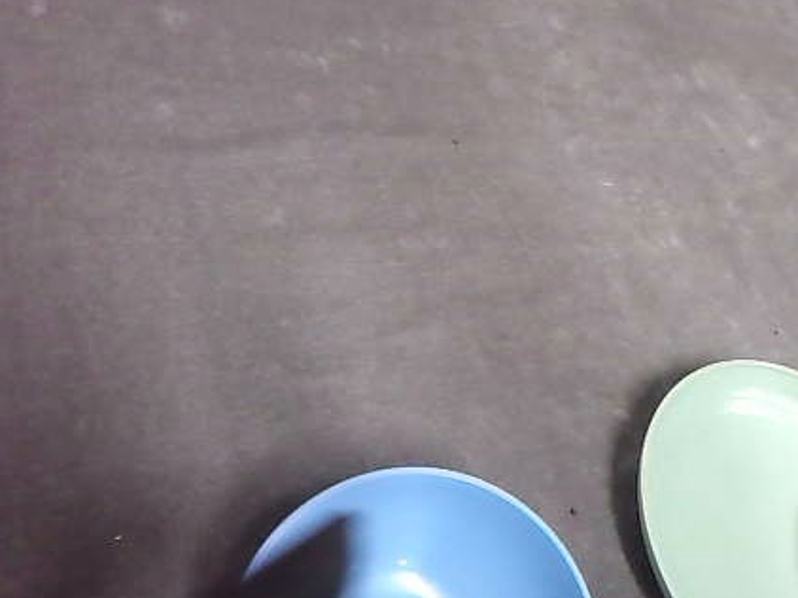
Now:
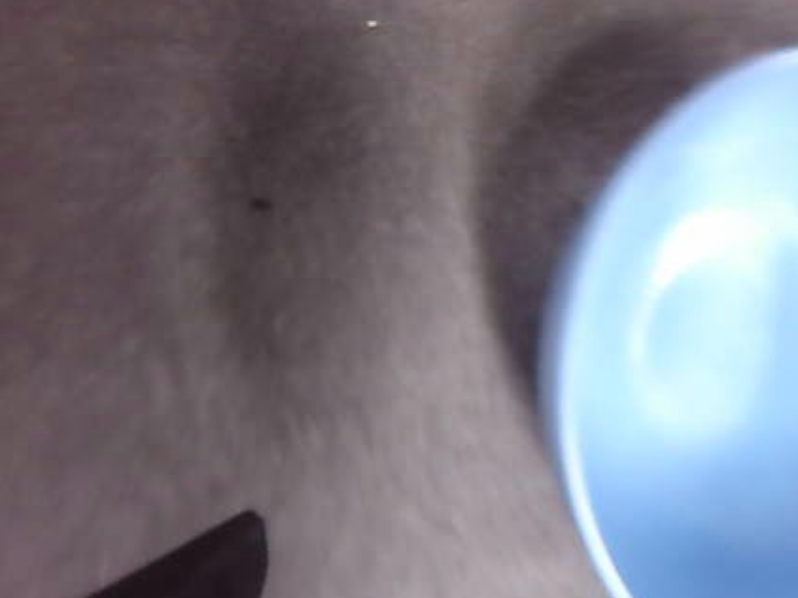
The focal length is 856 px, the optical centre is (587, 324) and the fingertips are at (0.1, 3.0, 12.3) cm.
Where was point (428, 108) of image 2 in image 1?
[158, 575]
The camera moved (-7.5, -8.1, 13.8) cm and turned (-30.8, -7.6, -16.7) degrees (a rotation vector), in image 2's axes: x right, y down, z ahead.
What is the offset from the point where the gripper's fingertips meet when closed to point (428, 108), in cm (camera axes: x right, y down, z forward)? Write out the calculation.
In image 1: (158, 575)
Lens distortion: small
Corrected for the turn = (158, 575) rotated by (30.8, 7.6, 16.7) degrees = (299, -7)
Parallax in x = 299 - 428 = -129 px
Pixels from centre = 299 - 587 = -288 px
Depth = (focal length * move right - pixels from centre * move ahead) / parallax = (856 * (-7.5) - (-288) * 13.8) / (-129) = (-6420 - (-3974.4)) / (-129) = -2445.6 / (-129) = 19.0 cm
Right of the camera = (x - centre x) * depth / focal length = (428 - 587) * 19.0 / 856 = -3.5 cm
Down from the camera = (y - centre y) * depth / focal length = (108 - 324) * 19.0 / 856 = -4.8 cm
Offset = (right, down, depth) - fingertips = (-3.5, -4.8, 19.0) - (0.1, 3.0, 12.3) = (-3.6, -7.8, 6.7) cm
If I closed now, would that point be between the fingertips? no
